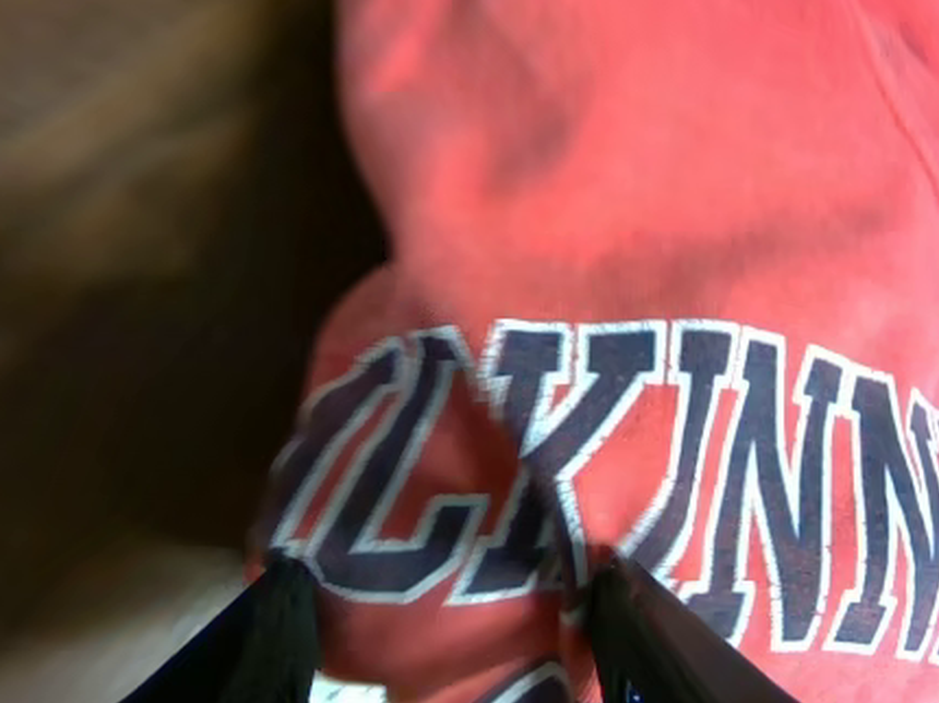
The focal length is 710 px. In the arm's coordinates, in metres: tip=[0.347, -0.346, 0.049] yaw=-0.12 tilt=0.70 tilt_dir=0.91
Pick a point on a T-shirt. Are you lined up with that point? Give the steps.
T-shirt: pixel (662, 365)
Going straight down, the gripper lands at: (450, 596)
Offset right in the image: about 0.027 m
Offset up in the image: about 0.032 m
Image right, in the arm's axes = (cos(yaw), sin(yaw)) = (cos(-0.12), sin(-0.12)) = (0.993, -0.120)
Image up, in the arm's axes = (-sin(yaw), cos(yaw)) = (0.120, 0.993)
Move = offset right * image right + offset up * image up = 0.027 * (0.993, -0.120) + 0.032 * (0.120, 0.993) = (0.031, 0.029) m
Goal = tip + move = (0.347, -0.346) + (0.031, 0.029) = (0.378, -0.317) m
Length of the move = sqrt(0.031^2 + 0.029^2) = 0.042 m
Lined up (within 0.02 m)? 0.042 >= 0.02, so no
